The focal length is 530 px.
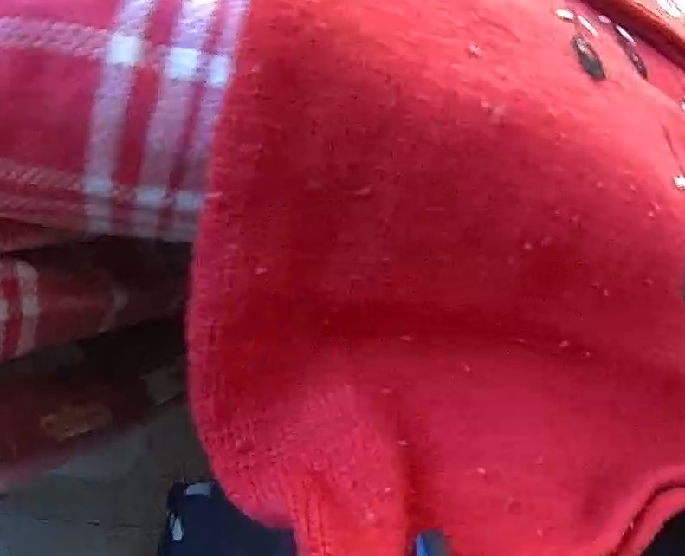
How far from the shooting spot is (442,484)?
126 mm

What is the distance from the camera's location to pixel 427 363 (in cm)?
13.9

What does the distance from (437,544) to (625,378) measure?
10.4cm

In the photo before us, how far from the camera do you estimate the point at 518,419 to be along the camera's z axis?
5.64 inches

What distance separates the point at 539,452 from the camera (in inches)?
5.59

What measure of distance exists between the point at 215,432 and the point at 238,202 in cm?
4.9

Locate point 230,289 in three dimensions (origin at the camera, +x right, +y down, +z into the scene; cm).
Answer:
(-2.3, 0.2, 11.1)

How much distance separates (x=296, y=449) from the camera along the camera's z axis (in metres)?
0.11

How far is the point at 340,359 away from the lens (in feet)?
0.42

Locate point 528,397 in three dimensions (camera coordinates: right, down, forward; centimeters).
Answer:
(5.5, 3.4, 14.7)

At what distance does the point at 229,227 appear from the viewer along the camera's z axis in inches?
4.32

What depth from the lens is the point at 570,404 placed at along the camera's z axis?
0.501 feet

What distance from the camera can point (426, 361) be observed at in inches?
5.46

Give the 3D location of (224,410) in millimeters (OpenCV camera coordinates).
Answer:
(-26, 28, 110)
